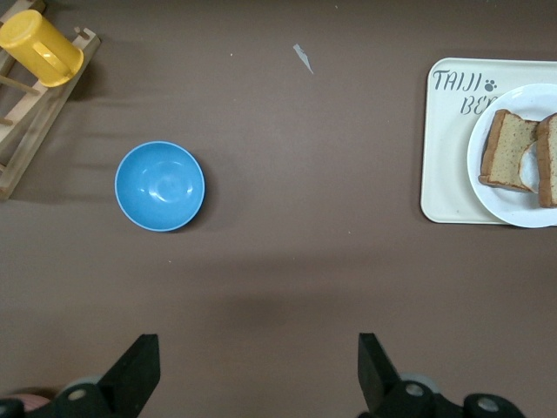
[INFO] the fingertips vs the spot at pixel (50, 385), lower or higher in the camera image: higher
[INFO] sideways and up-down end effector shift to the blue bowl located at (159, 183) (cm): left: 18.4, up: 7.7
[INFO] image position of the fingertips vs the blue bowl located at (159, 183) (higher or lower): lower
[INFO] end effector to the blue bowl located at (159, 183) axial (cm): 38.0
